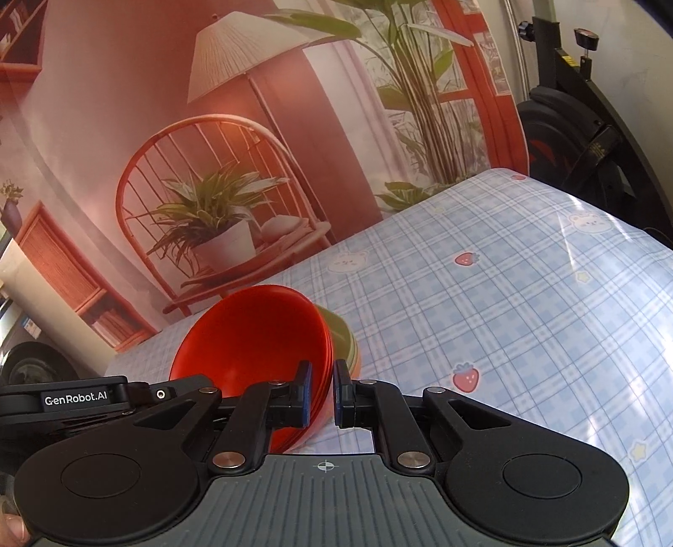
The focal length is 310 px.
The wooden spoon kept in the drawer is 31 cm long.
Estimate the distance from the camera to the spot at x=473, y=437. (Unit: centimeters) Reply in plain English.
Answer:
6.0cm or so.
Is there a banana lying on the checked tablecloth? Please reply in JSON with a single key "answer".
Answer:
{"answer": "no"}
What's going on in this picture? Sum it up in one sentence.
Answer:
A black robotic gripper is at the rim of a red bowl, with other coloured bowls behind it, on a blue checked tablecloth in front of a backdrop printed with a cosy room.
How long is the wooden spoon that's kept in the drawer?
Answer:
31 cm long
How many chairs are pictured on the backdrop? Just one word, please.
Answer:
One
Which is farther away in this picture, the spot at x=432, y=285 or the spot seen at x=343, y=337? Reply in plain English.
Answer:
the spot at x=432, y=285
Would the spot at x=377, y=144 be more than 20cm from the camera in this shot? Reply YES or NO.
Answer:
YES
